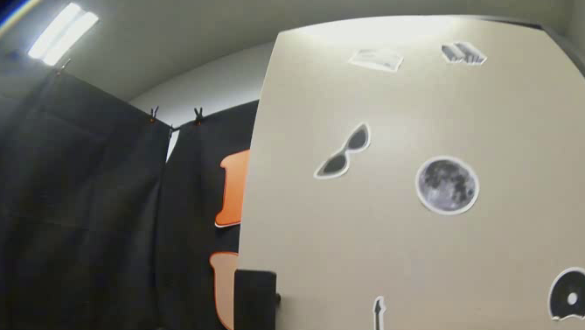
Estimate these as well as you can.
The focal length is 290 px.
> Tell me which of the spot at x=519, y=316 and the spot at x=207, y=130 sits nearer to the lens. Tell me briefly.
Closer: the spot at x=519, y=316
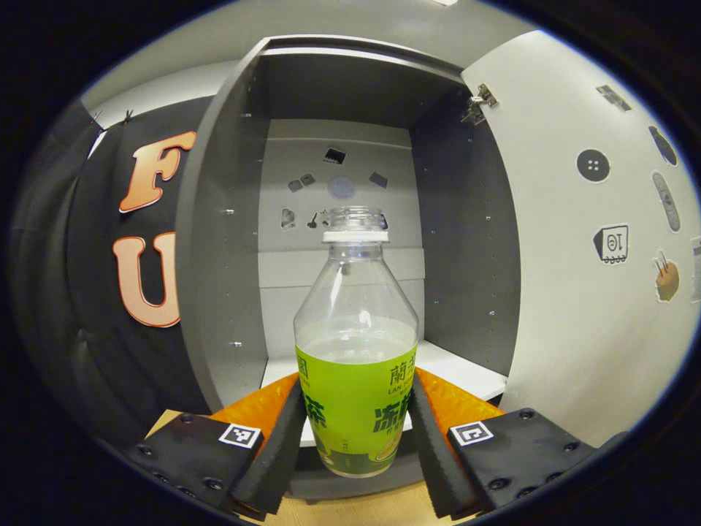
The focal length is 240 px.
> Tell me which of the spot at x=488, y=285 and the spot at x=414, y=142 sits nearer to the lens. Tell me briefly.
Closer: the spot at x=488, y=285
